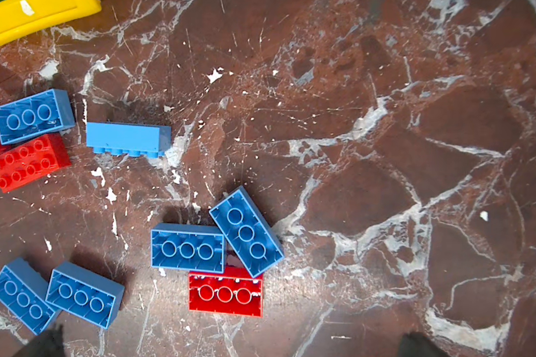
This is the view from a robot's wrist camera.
Operator: In this photo, which way should my eyes move to go from the side-lying lego at (185,246) to the blue brick at (18,287), left or right?
Robot: left
Operator: Which sideways direction, left or right, would not bring the gripper nearer to the blue brick at (18,287) as the camera sees it?
Robot: right
